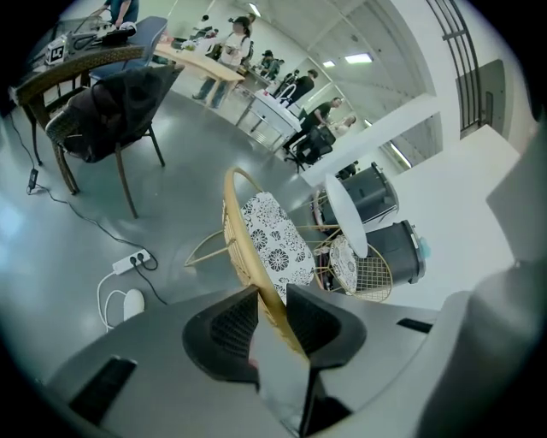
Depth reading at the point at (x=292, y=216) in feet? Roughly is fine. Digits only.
5
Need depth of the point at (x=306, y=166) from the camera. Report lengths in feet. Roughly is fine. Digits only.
9
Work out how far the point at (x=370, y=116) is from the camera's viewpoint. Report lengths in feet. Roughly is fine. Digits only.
12
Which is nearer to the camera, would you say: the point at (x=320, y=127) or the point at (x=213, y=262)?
point at (x=213, y=262)
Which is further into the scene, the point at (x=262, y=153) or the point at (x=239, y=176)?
point at (x=262, y=153)
